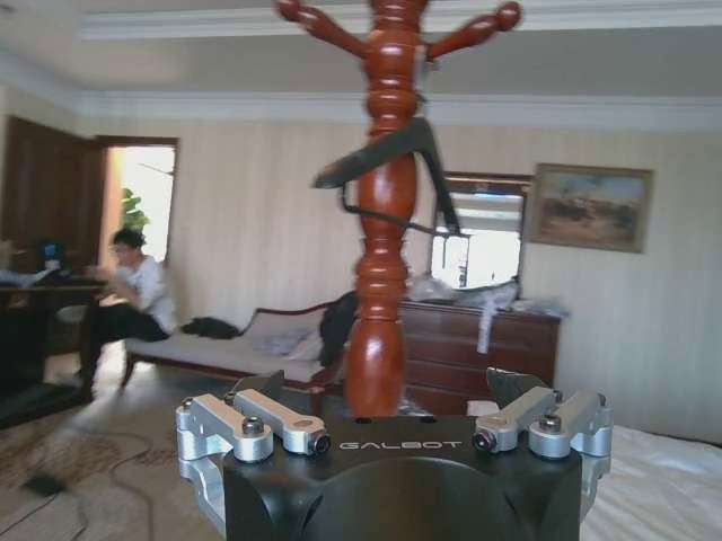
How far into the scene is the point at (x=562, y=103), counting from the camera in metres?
3.39 metres

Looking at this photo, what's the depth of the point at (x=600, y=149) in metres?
3.33 metres

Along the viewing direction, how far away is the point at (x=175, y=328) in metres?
3.47 metres

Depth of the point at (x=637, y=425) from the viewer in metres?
3.25 metres

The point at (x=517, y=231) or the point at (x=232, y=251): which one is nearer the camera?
the point at (x=517, y=231)

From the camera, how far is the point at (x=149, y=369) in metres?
3.89 metres

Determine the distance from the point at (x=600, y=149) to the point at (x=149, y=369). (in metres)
4.12 metres

